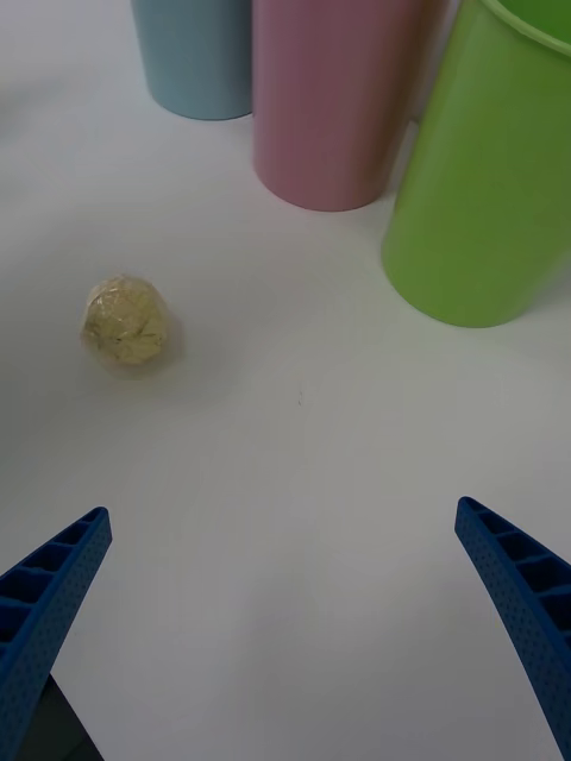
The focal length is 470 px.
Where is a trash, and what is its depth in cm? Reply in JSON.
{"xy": [127, 324], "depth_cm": 32.9}
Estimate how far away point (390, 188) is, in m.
0.491
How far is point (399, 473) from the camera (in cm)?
34.8
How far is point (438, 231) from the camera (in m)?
0.352
